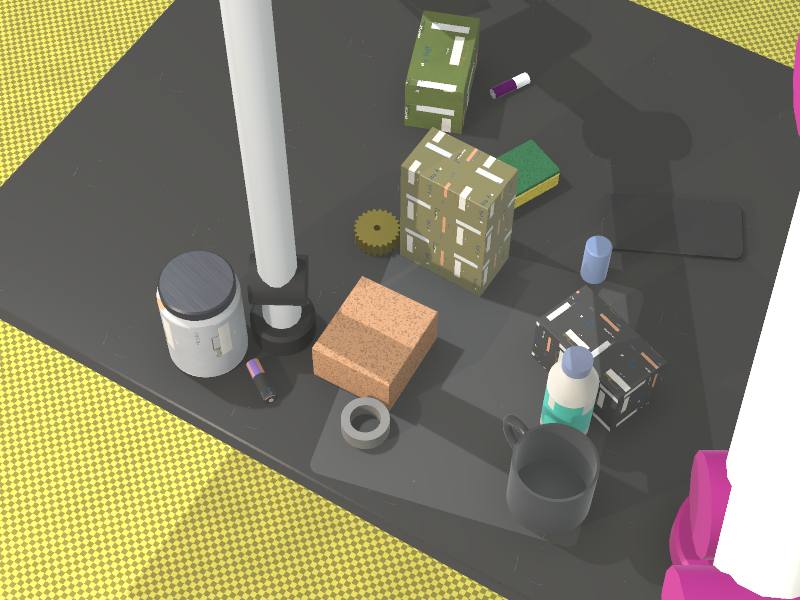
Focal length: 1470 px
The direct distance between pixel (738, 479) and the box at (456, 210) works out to 0.60 m.
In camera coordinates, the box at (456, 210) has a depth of 1.51 m.
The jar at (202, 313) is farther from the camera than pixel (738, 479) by 0.48 m.
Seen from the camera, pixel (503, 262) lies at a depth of 1.63 m.
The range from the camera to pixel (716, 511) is 1.31 m.
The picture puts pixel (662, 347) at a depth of 1.58 m.
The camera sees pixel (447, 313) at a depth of 1.60 m.
